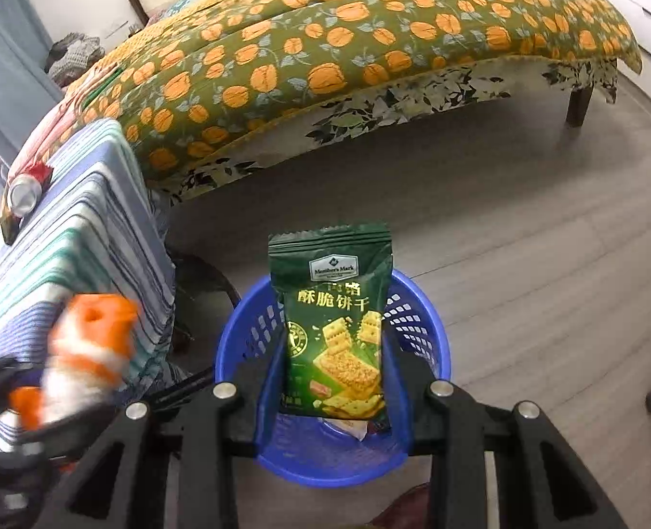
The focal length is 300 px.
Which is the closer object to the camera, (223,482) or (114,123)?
(223,482)

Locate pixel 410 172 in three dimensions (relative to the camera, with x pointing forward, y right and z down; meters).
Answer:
(0.684, 0.208, -0.227)

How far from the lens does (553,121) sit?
0.648 metres

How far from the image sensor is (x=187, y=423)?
0.062 meters

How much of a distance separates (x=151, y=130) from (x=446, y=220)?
59.9 centimetres

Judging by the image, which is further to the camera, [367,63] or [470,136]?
[470,136]

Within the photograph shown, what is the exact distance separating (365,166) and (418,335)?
510 millimetres

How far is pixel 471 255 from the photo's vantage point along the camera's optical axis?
55.0 cm

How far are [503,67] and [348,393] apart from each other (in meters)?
0.668

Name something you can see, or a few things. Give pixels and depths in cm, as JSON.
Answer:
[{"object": "striped tablecloth", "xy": [84, 229], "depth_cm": 18.8}]

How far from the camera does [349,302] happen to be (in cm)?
11.6

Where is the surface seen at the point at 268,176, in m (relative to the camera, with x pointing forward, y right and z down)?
(0.802, -0.161, -0.248)

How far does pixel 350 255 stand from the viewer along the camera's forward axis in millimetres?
126

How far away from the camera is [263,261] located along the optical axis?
67.4 centimetres

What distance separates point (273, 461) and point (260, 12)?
618mm

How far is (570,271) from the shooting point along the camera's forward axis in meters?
0.467

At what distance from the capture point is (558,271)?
1.565 ft

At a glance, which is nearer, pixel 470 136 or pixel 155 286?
pixel 155 286
